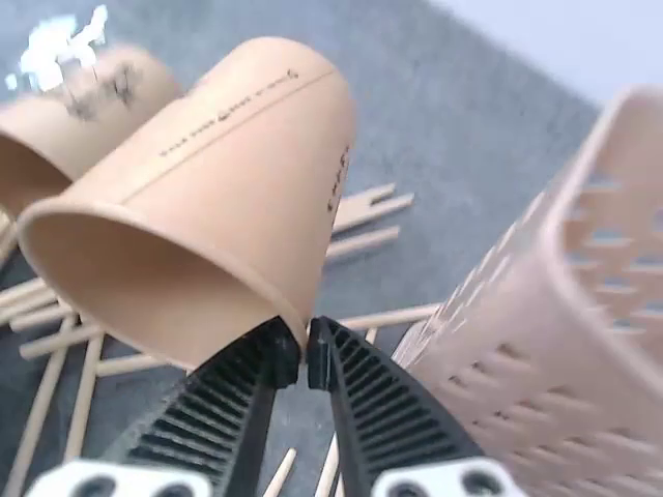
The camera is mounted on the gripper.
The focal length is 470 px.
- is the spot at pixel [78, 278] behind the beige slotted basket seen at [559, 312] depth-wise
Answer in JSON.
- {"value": true}
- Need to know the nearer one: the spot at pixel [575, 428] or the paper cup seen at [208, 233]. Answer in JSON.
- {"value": "paper cup seen at [208, 233]"}
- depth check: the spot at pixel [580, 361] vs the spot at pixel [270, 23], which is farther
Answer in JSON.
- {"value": "spot at pixel [270, 23]"}
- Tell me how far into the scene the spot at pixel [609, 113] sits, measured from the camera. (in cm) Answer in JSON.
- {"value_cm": 11.5}
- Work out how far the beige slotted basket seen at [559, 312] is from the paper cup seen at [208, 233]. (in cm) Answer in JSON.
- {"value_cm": 7.4}
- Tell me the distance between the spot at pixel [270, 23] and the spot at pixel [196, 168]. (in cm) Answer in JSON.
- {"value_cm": 28.3}
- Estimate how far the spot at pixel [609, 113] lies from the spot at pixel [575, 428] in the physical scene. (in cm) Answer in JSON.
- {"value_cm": 8.1}
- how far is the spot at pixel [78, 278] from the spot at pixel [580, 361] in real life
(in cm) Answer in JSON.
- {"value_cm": 13.4}
